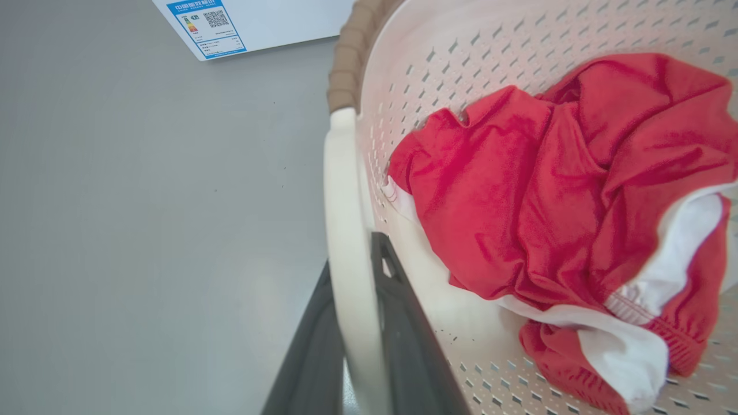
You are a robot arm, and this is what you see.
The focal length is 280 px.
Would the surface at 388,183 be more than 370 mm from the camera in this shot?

no

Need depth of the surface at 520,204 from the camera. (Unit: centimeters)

19.6 cm

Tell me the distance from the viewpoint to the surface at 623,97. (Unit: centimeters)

18.2 cm

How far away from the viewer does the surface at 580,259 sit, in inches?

7.1 in

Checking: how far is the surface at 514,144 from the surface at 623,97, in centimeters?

7.5 cm

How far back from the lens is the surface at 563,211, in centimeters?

18.9 cm

